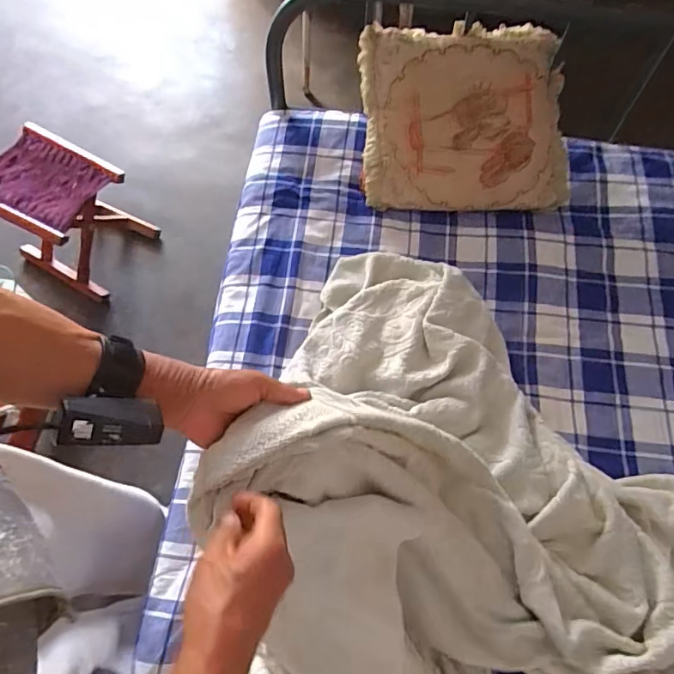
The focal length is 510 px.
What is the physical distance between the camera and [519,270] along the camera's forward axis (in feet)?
3.046

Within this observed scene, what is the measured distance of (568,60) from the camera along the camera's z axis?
99.5 cm

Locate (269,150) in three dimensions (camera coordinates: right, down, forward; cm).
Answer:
(-13.8, -37.9, 103.0)

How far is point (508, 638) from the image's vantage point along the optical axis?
643 millimetres

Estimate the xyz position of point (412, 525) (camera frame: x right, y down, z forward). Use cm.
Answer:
(7.9, 19.9, 54.4)

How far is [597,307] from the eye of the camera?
2.960 ft

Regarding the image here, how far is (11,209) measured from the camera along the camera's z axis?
3.991ft

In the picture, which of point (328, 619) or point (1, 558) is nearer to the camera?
point (1, 558)

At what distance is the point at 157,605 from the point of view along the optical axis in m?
0.713

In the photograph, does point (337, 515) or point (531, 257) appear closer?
point (337, 515)

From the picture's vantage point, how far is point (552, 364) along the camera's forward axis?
2.831 ft

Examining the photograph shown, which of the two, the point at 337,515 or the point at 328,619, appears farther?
the point at 328,619

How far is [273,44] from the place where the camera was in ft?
3.331

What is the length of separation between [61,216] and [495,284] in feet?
3.325

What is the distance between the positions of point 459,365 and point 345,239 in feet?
1.081

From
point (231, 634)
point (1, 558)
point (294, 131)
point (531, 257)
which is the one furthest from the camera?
point (294, 131)

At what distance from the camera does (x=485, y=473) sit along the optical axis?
2.315 ft

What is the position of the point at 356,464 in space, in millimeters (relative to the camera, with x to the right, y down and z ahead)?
(19, 122, 497)

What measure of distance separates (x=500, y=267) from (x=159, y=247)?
104.5 centimetres

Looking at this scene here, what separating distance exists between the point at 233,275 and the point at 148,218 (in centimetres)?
78.4

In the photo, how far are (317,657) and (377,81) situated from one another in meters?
0.911

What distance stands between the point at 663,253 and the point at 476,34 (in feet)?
1.743

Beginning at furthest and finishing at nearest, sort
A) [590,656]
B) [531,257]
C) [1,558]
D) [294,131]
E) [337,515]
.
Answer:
[294,131]
[531,257]
[590,656]
[337,515]
[1,558]
